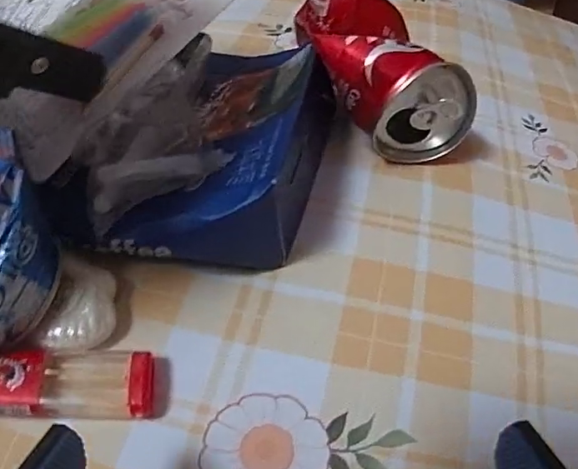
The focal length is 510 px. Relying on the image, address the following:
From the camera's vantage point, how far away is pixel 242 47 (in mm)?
328

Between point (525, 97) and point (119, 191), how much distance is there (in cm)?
26.7

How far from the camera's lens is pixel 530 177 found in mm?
248

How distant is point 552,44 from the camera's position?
39.1 centimetres

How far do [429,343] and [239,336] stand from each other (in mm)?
67

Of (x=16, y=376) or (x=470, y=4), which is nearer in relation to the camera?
(x=16, y=376)

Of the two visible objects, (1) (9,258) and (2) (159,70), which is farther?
(2) (159,70)

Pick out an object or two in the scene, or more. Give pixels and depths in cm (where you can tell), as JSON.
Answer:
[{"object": "red-capped clear tube", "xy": [42, 386]}, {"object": "can", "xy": [393, 87], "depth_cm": 20.5}]

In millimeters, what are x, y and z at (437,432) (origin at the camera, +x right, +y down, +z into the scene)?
(48, 63, 152)

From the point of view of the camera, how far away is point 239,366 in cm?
16.6

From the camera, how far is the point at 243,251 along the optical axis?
0.610 feet

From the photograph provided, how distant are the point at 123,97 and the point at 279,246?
0.264 feet

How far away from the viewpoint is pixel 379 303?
187mm

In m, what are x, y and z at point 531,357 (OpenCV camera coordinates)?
(0.091, 0.044, 0.172)

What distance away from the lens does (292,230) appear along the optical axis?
0.659 ft

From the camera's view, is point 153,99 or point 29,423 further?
point 153,99

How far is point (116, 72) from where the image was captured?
0.591 ft

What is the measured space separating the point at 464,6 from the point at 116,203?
0.390 metres
